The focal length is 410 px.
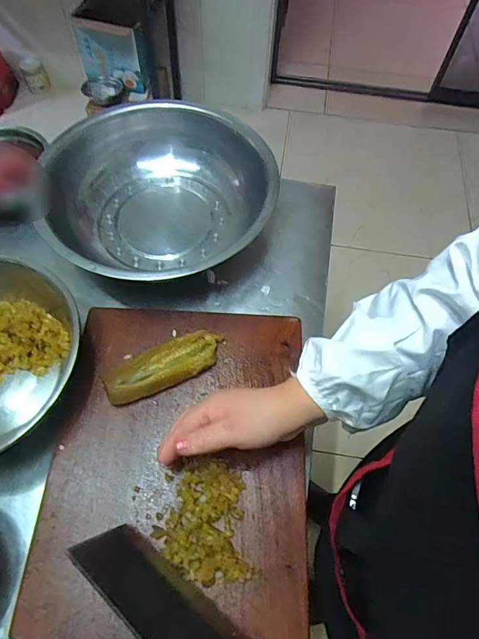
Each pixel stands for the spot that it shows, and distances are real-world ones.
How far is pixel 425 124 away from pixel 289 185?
165.4 cm

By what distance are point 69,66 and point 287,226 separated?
1.846 m

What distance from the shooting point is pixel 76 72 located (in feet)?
6.439

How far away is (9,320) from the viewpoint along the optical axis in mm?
517

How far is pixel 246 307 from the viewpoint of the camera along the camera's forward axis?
578 mm

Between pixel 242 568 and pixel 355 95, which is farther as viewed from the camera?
pixel 355 95

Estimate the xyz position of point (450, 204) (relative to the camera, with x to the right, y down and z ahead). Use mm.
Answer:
(939, -510, 1845)

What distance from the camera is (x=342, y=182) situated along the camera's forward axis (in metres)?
1.900

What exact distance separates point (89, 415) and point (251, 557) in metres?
0.230

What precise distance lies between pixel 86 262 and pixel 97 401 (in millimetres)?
167

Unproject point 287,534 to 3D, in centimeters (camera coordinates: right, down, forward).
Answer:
(4.9, 21.9, 41.9)

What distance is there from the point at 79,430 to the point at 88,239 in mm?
265

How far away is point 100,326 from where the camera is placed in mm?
526

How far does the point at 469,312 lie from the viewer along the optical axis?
0.306 meters

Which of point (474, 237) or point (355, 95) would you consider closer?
point (474, 237)

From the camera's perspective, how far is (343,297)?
1.434m

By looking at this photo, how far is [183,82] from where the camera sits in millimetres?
1830

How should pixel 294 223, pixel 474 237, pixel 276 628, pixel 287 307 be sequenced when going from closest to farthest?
pixel 474 237 < pixel 276 628 < pixel 287 307 < pixel 294 223

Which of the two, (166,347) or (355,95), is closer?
(166,347)

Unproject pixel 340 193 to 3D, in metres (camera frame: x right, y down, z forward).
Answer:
(0.454, -0.568, 1.874)

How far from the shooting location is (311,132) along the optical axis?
1926 mm

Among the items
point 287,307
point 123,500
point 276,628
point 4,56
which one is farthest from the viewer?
point 4,56

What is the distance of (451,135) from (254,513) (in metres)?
2.031
